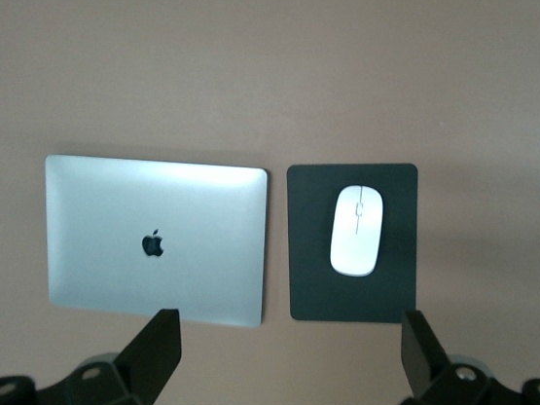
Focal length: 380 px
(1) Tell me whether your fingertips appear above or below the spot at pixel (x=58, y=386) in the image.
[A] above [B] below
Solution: A
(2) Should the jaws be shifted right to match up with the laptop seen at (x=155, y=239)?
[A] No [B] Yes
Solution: A
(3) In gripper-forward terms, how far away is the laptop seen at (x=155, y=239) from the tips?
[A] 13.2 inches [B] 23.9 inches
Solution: A
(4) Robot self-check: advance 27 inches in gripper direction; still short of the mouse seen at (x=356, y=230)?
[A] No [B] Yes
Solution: A
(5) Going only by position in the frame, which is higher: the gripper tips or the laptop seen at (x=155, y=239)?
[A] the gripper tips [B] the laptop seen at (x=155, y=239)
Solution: B
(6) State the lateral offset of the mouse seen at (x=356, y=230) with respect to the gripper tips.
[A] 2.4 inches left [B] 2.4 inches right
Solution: B
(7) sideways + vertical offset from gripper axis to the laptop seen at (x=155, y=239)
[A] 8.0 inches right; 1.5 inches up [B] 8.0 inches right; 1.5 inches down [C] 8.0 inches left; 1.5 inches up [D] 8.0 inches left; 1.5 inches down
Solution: D
